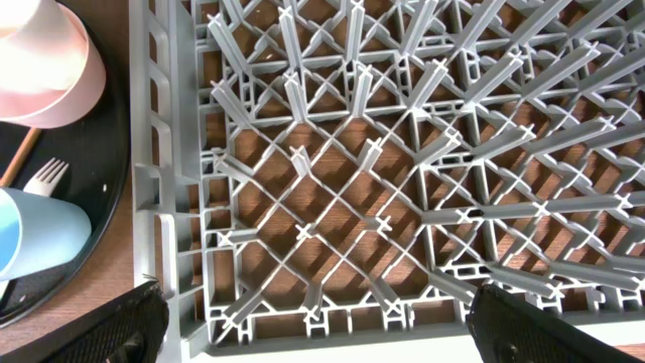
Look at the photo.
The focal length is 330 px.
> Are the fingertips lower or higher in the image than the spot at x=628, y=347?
The fingertips are higher in the image.
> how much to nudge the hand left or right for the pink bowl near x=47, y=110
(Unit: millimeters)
About 229 mm to the left, I think.
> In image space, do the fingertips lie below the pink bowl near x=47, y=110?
Yes.
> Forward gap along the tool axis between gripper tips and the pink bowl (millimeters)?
I'd say 198 mm.
